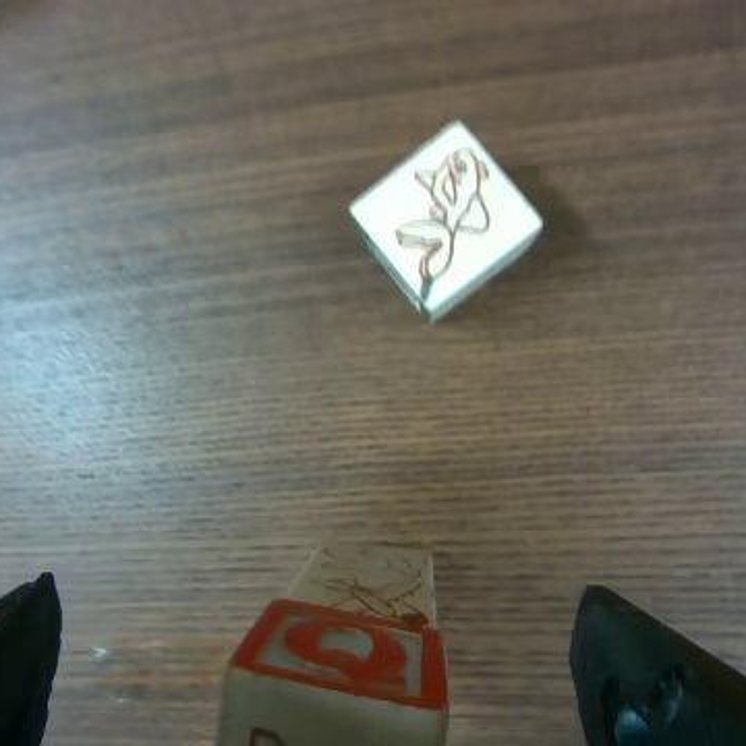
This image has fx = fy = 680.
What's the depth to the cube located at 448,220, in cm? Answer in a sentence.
From the viewpoint of this photo, the cube located at 448,220 is 14.5 cm away.
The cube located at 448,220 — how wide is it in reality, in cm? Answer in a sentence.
The width of the cube located at 448,220 is 3.1 cm.
